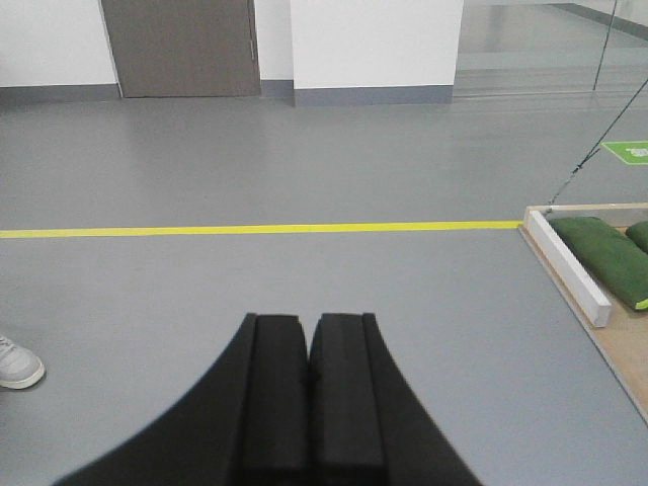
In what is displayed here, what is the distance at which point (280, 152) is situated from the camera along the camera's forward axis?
2.473 meters

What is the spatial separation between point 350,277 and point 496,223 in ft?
2.060

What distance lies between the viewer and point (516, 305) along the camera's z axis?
1440 mm

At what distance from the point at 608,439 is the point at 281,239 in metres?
1.100

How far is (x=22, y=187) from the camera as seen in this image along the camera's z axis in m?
2.220

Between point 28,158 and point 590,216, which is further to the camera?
point 28,158

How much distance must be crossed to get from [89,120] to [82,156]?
1.771 feet

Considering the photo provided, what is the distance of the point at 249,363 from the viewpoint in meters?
0.110

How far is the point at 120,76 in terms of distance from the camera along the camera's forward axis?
3235 millimetres

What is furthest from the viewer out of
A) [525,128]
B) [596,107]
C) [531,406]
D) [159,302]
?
[596,107]

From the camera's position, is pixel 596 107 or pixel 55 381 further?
pixel 596 107

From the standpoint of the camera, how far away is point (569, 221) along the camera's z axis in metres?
1.663

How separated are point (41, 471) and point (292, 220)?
1.111 m

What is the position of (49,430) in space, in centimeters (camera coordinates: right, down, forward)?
(-59.1, 47.6, 113.9)

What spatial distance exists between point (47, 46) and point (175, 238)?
2.082 metres

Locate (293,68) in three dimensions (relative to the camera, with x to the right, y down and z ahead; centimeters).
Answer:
(-11.4, -96.2, 318.0)

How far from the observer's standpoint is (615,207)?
5.646 feet

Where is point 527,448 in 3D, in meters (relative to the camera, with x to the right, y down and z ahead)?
(0.453, 0.478, 1.058)

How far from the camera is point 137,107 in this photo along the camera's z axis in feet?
10.277

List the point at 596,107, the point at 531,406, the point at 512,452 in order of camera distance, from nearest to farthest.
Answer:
the point at 512,452 → the point at 531,406 → the point at 596,107

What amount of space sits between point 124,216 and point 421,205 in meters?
1.168

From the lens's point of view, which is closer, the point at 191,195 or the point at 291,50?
the point at 191,195

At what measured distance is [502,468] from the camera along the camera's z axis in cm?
102.1
